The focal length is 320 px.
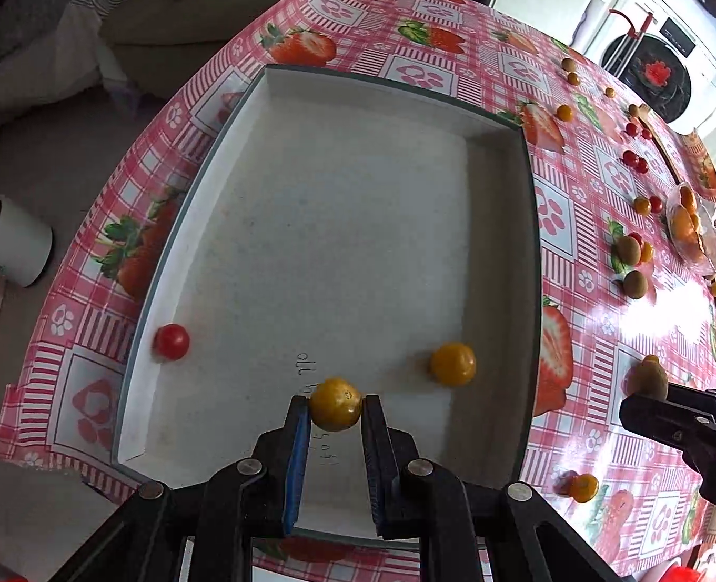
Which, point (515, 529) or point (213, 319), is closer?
point (515, 529)

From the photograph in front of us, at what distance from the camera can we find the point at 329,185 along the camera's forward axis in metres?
0.21

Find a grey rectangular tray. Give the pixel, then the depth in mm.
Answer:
(502, 257), 209 mm

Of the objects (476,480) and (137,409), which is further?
(476,480)

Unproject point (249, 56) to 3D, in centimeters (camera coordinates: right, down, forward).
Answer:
(-9.2, -21.5, 22.4)

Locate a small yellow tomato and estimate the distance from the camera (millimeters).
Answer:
(336, 403), 109 millimeters

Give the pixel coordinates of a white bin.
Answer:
(12,241)

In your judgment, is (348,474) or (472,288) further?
(472,288)

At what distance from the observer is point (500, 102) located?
0.914ft

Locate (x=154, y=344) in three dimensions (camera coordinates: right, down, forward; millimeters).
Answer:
(-112, 27, 152)

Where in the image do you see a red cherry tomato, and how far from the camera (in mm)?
(171, 341), 152 mm

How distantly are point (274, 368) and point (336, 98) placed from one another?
0.686ft

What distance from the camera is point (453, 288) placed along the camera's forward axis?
0.20 m

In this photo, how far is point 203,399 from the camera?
0.521 ft

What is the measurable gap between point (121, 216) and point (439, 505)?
216 millimetres

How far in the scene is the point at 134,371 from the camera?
5.28 inches

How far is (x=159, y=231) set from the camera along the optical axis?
0.596ft

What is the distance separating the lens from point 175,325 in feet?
0.52

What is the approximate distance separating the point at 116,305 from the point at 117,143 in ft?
3.84

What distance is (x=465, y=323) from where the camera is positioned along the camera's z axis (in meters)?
0.19

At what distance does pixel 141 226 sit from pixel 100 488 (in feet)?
0.58
